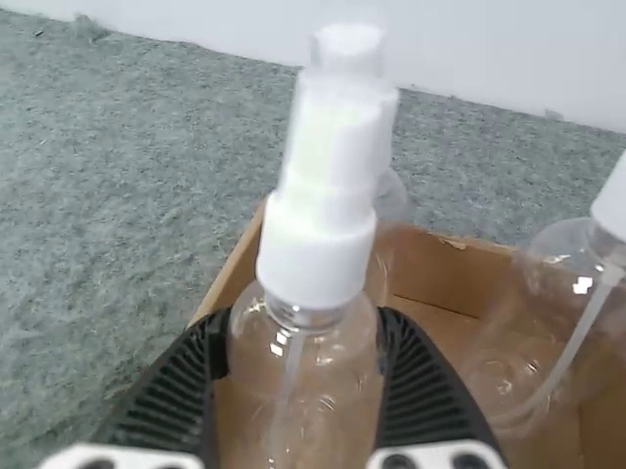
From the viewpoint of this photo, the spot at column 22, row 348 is 7.9 inches away.
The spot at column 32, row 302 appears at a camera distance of 8.5 inches.
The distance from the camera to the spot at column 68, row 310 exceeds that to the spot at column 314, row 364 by 3.9 inches.
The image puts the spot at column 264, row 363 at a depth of 4.5 inches.
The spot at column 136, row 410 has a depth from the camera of 3.3 inches.
